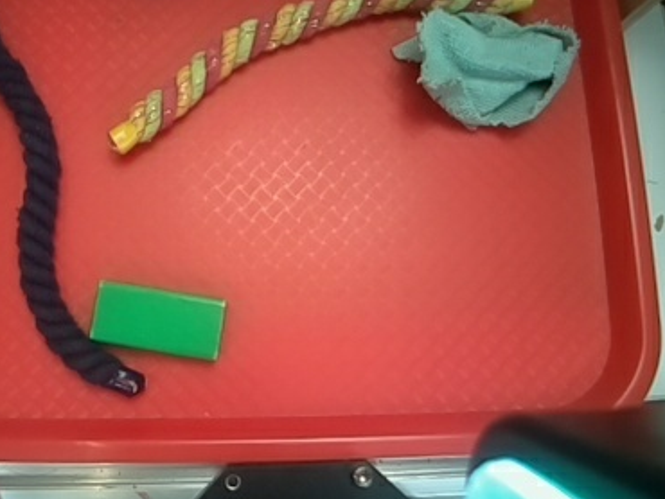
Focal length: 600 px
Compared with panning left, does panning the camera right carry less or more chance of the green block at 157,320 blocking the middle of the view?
Less.
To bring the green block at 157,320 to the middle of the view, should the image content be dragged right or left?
Right.
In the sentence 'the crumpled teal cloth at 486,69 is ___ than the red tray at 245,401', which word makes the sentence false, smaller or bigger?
Bigger.
